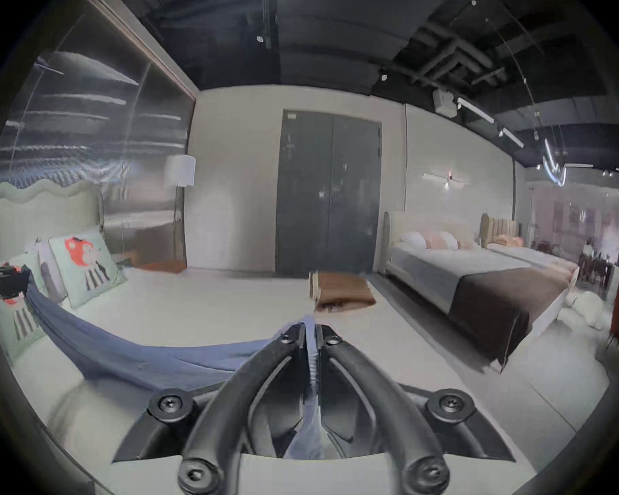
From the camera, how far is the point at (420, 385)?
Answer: approx. 35.7 cm
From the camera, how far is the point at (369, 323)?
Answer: approx. 66.7 cm
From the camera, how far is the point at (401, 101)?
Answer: approx. 231.2 cm
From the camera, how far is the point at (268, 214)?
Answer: approx. 253.6 cm
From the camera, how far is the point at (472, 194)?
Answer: approx. 269.6 cm
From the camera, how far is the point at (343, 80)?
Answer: approx. 198.5 cm
